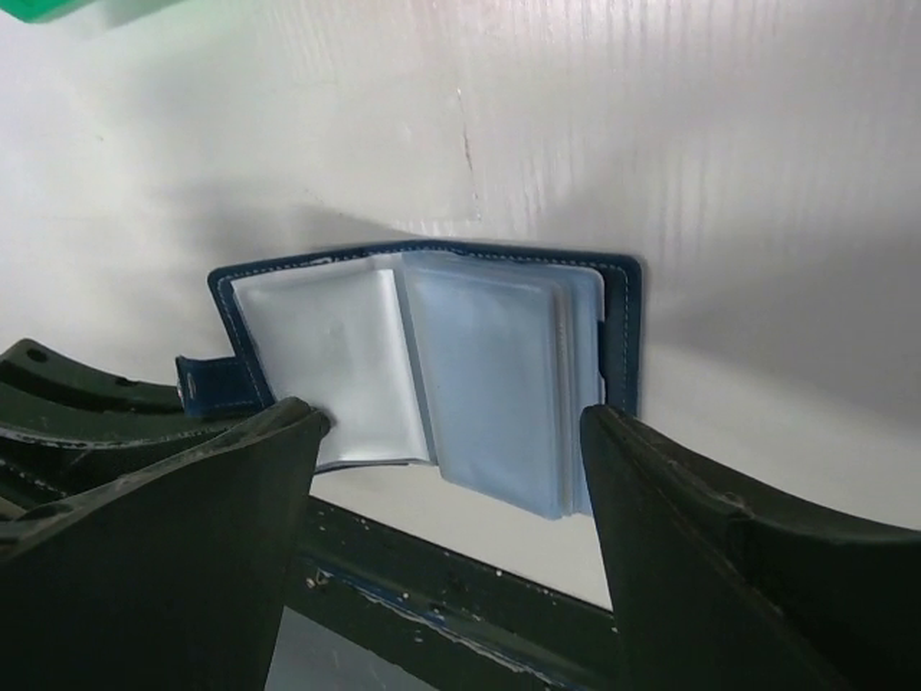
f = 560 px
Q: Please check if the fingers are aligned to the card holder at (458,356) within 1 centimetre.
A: Nope.
